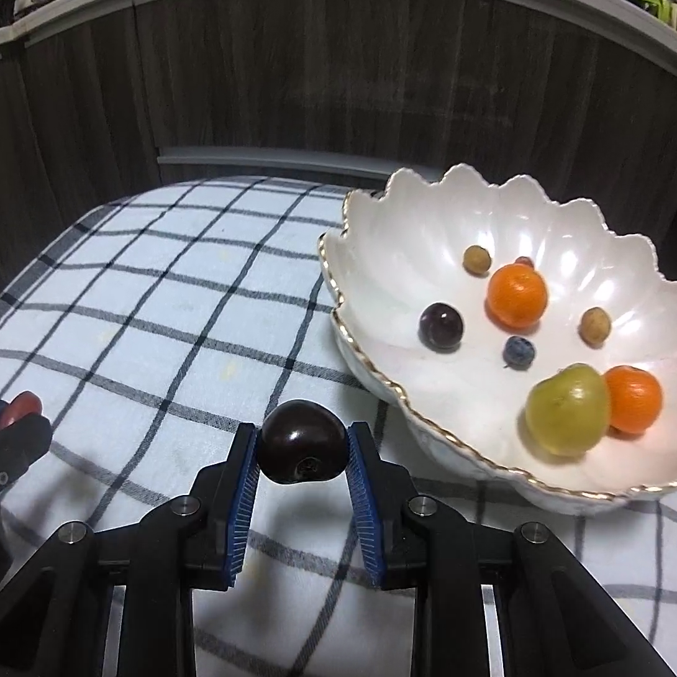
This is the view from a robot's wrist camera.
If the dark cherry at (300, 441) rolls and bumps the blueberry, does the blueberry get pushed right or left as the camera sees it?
right
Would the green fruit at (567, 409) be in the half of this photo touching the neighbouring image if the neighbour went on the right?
yes
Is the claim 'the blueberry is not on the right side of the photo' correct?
no
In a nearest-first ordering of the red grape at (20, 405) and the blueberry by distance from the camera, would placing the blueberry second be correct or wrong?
correct
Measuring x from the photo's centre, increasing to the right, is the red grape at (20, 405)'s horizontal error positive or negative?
negative
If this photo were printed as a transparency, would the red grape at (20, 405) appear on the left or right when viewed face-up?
left
